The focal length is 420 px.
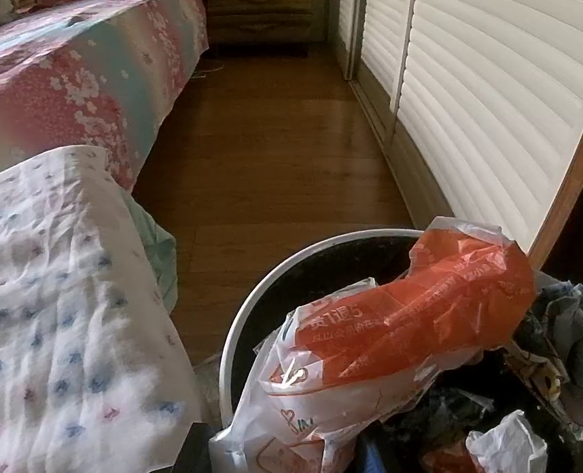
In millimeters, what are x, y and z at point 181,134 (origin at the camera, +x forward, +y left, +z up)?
(1425, 382, 374)

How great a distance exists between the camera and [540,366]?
119mm

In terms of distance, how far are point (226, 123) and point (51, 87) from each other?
0.94 metres

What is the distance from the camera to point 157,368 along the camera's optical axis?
0.499ft

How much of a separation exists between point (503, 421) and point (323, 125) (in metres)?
1.41

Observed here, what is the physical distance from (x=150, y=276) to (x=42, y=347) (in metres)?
0.08

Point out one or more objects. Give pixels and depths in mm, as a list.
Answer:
- nightstand (260,8): 1988 mm
- round white bin (236,324): 185 mm
- floral bed (22,86): 508 mm

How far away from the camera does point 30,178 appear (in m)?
0.26

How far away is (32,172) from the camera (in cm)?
26.9

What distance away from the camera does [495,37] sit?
59.1 centimetres

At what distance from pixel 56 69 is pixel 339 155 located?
909mm

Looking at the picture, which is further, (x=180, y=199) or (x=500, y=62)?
(x=180, y=199)

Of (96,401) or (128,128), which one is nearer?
(96,401)

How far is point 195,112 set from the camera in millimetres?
1569

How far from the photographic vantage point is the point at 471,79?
2.283ft

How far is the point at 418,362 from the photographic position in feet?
0.34

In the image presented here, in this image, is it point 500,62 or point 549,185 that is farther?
point 500,62

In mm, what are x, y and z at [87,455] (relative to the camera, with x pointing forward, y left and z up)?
(118, 72, -73)
